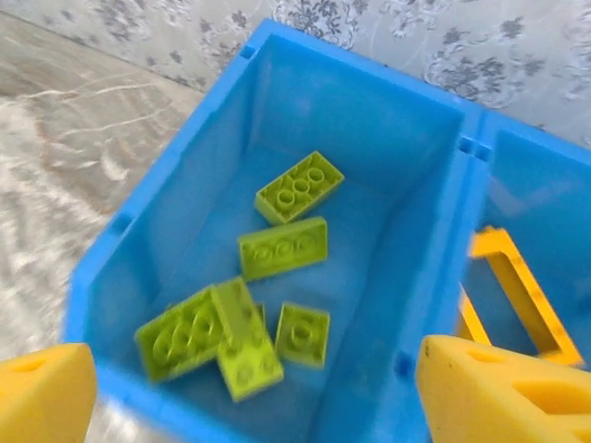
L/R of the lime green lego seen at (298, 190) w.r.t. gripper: right
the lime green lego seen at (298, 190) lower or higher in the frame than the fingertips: higher
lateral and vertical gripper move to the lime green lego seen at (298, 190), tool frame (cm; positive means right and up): (3.6, -7.0)
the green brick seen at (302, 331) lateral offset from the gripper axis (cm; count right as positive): 3.2
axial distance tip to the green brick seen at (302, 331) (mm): 146
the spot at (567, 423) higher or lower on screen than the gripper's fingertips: lower
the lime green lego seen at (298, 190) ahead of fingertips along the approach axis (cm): 23.8
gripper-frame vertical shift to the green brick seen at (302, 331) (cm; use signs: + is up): -12.6
